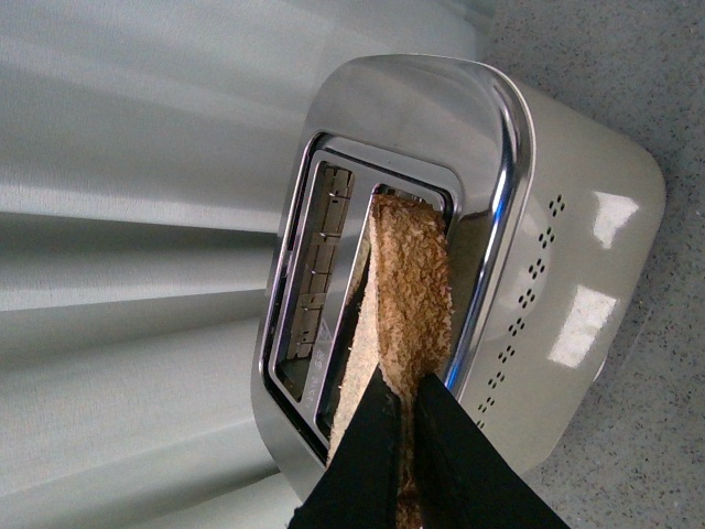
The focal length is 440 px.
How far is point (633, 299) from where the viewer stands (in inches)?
11.17

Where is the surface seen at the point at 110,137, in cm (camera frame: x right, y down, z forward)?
(-16.4, -8.9, 29.3)

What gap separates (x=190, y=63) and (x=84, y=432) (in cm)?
26.6

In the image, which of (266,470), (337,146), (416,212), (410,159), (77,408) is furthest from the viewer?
(266,470)

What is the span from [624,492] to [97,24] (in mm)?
447

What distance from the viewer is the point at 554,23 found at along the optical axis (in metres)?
0.327

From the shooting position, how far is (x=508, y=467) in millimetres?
67

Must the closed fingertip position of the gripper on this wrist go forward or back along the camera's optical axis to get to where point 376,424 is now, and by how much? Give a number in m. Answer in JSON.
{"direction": "back", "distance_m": 0.025}

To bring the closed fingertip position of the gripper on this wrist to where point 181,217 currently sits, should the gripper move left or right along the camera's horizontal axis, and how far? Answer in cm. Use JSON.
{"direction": "left", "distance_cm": 12.8}

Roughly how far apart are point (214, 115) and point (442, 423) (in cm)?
33.3

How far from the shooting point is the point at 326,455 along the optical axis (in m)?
0.240

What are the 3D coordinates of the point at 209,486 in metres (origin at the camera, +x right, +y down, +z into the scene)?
(-0.145, 0.218, 0.439)

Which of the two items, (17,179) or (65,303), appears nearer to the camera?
(17,179)

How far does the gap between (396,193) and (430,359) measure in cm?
11.8

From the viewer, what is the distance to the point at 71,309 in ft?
0.954

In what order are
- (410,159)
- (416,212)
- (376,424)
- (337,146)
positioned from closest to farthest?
(376,424)
(416,212)
(410,159)
(337,146)

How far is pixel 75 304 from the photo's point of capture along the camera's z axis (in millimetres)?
287

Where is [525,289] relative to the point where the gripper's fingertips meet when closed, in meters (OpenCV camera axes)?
(0.063, -0.015, 0.079)

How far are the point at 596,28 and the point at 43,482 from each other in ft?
1.641

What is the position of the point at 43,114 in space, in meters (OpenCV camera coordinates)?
(-0.192, -0.097, 0.269)

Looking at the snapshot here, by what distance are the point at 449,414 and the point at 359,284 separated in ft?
0.456

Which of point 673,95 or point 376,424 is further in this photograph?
point 673,95

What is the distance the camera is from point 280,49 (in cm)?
31.2

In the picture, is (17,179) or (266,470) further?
(266,470)

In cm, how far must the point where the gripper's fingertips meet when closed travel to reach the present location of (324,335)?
13.9

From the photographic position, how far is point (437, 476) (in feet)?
0.226

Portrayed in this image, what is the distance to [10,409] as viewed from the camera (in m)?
0.269
